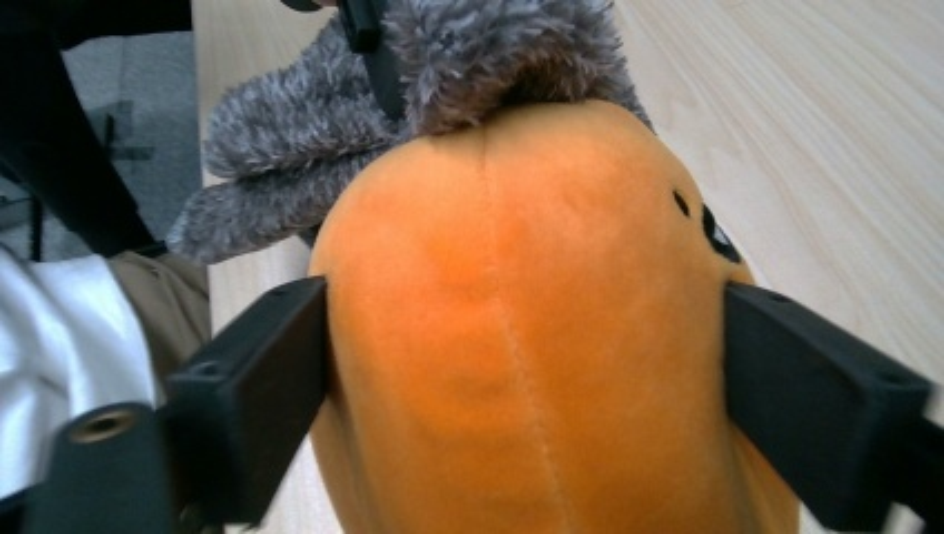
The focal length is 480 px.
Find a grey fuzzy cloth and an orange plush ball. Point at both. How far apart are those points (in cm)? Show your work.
Grey fuzzy cloth: pixel (490, 54), depth ≈ 9.2 cm
Orange plush ball: pixel (522, 417), depth ≈ 7.3 cm
Offset across the image ≈ 6.4 cm
Depth offset = 9.2 - 7.3 = 1.9 cm
Total distance = sqrt(offset across the image^2 + depth offset^2) = sqrt(6.4^2 + 1.9^2) = 6.7 cm
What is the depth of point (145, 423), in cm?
6.1
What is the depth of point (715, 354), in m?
0.09
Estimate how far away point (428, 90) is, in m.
0.09
